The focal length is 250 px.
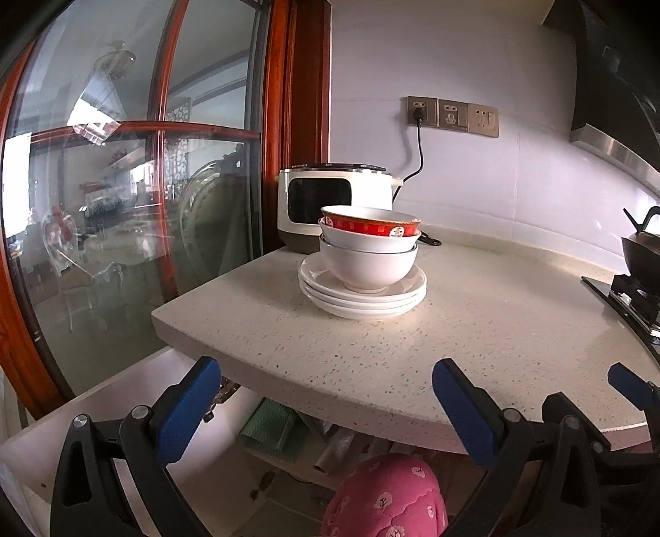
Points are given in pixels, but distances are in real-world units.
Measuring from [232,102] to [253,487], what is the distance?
925 mm

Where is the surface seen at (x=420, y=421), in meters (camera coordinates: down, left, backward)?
(0.095, -0.066, -0.150)

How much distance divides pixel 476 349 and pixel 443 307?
0.09 metres

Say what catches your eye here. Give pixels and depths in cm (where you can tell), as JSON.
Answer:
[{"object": "glass door", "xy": [124, 206]}, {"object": "countertop", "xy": [474, 331], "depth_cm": 24.7}, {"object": "wall socket", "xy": [431, 113], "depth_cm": 51.3}, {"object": "green cloth", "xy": [272, 430], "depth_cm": 42.5}]

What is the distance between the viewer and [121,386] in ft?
0.64

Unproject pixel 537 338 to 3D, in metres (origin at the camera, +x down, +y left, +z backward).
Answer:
(0.065, -0.254, -0.223)

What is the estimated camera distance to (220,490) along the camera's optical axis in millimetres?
343

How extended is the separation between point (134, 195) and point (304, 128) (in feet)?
1.59

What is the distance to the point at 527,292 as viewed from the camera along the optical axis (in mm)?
340

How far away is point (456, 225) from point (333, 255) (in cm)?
50.3

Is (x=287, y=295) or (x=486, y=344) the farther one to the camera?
(x=287, y=295)

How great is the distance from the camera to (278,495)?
19.17 inches

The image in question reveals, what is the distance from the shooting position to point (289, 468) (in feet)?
1.34

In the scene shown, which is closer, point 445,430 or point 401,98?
point 445,430

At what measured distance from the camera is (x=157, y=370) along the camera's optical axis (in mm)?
242

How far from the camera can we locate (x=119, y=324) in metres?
0.33

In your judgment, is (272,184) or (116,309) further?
(272,184)

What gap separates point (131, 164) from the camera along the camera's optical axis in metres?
0.30
